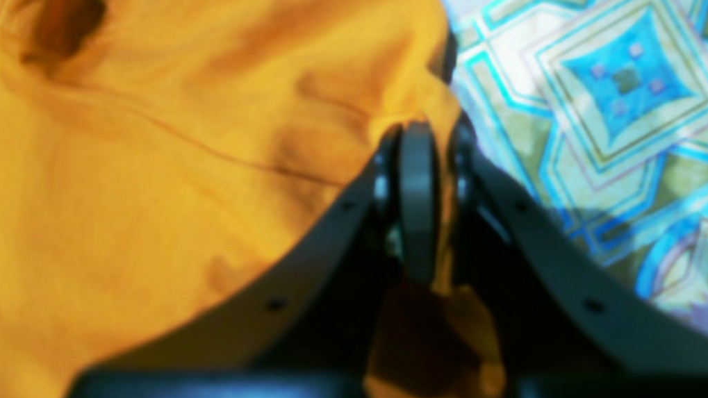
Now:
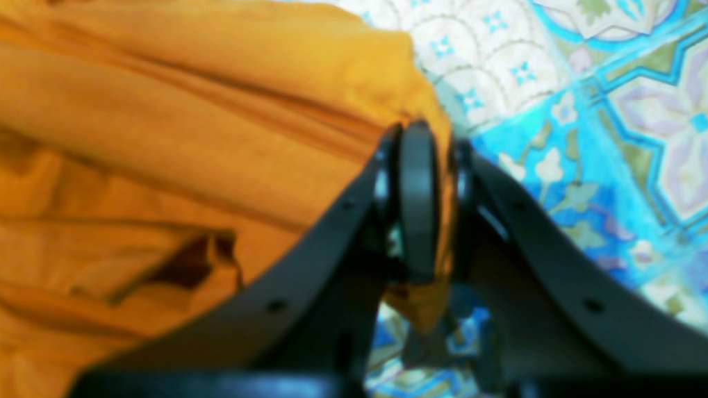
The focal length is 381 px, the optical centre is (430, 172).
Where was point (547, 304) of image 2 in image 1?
on the gripper
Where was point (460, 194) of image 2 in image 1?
on the gripper
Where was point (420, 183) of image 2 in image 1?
moved
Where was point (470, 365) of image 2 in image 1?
out of view
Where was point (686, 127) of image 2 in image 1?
out of view
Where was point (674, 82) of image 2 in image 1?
out of view
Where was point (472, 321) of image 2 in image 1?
out of view
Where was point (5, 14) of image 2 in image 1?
out of view
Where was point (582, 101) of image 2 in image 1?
out of view
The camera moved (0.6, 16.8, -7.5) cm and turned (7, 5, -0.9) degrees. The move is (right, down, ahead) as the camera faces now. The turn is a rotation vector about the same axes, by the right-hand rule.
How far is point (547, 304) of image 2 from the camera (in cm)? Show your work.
In image 1: it moves with the camera, so can't triangulate
Depth by eye ≈ 6.2 cm
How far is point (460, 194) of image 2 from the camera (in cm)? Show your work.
In image 1: it moves with the camera, so can't triangulate
Depth by eye ≈ 9.2 cm
